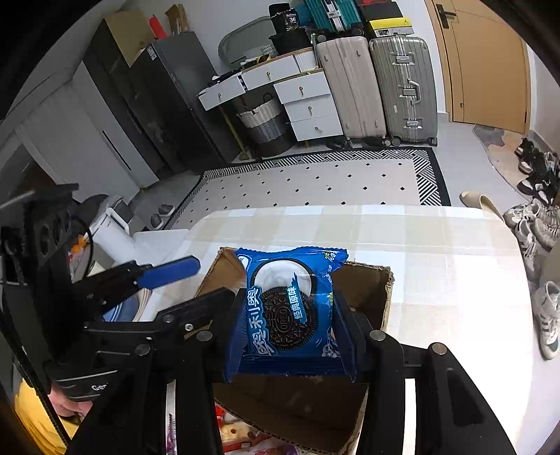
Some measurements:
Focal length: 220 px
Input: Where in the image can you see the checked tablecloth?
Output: (438, 266)
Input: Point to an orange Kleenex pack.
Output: I can't spot any orange Kleenex pack.
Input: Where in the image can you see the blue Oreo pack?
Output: (287, 301)
